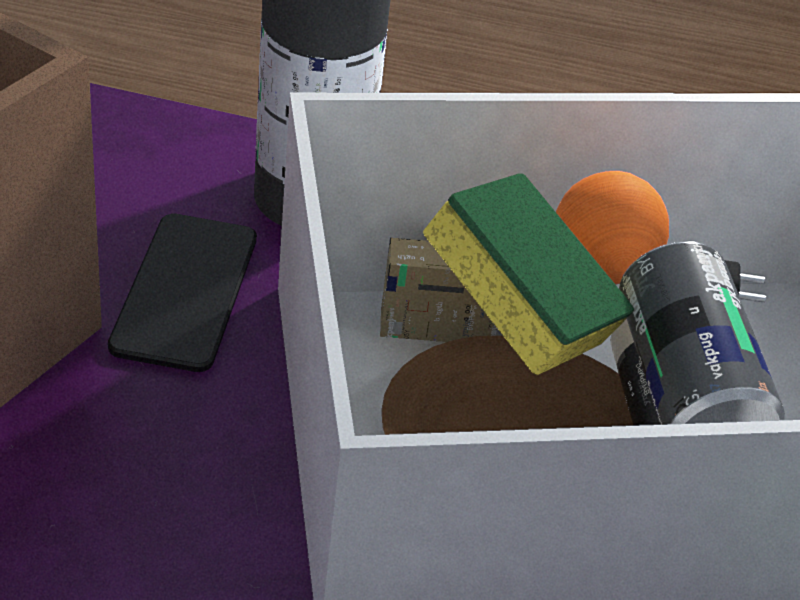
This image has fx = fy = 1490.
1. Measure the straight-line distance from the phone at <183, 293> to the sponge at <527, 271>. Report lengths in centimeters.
approximately 30.1 cm
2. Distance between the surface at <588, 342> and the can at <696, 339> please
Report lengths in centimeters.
approximately 6.5 cm
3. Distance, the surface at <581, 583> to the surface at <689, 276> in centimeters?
approximately 18.5 cm
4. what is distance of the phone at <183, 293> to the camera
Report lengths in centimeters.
approximately 104.0 cm
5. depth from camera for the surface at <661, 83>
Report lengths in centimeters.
approximately 249.8 cm
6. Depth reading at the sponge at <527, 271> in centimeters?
approximately 83.8 cm
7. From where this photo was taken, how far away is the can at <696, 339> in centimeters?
approximately 82.3 cm
